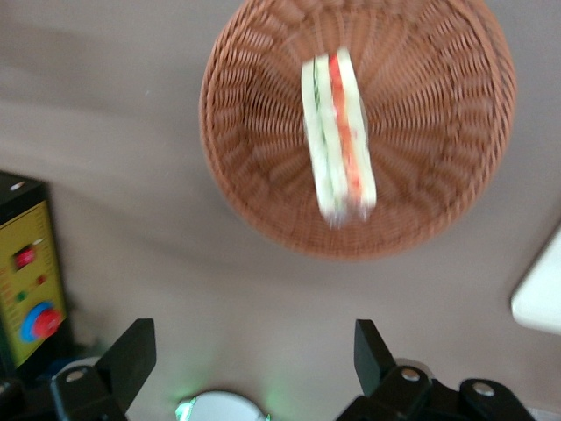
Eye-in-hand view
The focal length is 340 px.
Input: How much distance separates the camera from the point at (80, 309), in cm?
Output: 58.1
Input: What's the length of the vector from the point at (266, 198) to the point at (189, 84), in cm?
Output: 15.4
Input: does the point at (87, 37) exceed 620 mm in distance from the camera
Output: No.
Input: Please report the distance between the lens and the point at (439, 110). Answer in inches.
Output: 13.8
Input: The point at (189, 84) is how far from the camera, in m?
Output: 0.377
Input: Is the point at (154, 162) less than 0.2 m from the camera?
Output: No.
